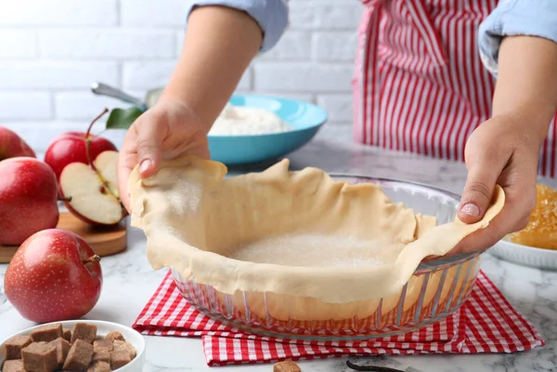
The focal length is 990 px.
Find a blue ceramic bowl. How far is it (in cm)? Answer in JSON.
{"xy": [271, 141], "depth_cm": 125.6}
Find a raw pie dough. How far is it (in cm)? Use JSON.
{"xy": [288, 233], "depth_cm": 95.9}
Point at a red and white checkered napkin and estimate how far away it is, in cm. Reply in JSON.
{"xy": [442, 336], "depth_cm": 79.9}
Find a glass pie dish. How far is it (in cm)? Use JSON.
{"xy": [353, 314], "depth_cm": 76.2}
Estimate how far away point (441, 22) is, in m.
1.307
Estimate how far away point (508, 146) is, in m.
0.816
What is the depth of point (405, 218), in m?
0.933
